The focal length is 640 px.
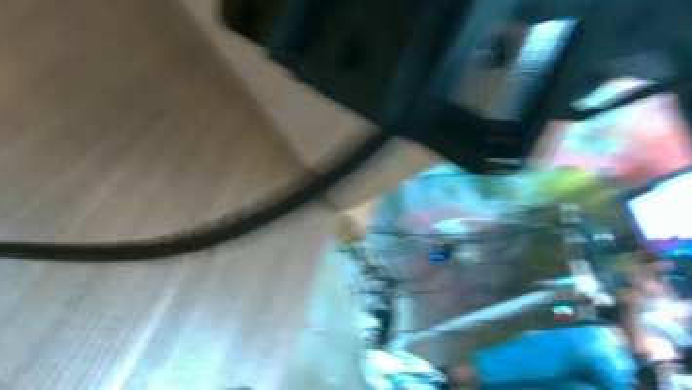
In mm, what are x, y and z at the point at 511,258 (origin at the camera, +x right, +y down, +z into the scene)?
(596, 235, 2450)

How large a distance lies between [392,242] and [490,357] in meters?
1.04

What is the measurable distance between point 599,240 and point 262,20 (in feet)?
6.92

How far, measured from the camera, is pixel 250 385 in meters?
0.63

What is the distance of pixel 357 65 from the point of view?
0.388 feet

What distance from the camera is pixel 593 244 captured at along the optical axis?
208.6 centimetres

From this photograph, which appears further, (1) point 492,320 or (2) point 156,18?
(1) point 492,320

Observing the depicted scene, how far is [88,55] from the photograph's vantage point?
614 millimetres

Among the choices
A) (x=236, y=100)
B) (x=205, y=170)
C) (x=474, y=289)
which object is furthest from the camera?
(x=474, y=289)

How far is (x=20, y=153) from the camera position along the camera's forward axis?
1.634ft

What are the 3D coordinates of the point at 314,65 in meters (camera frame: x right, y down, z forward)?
(-0.007, -0.025, 0.125)

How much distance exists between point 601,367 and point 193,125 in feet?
3.90

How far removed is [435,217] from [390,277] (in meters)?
0.32

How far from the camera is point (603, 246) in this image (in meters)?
2.04

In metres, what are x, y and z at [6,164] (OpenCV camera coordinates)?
(-0.277, -0.025, 0.482)

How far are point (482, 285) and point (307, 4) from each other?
242.8 cm

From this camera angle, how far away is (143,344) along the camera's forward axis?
0.53 metres

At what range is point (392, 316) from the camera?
2.49 metres

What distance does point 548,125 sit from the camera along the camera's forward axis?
0.11m

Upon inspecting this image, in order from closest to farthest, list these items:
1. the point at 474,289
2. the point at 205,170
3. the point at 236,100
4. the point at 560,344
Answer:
1. the point at 205,170
2. the point at 236,100
3. the point at 560,344
4. the point at 474,289

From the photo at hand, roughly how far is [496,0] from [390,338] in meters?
2.40

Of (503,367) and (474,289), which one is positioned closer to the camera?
(503,367)
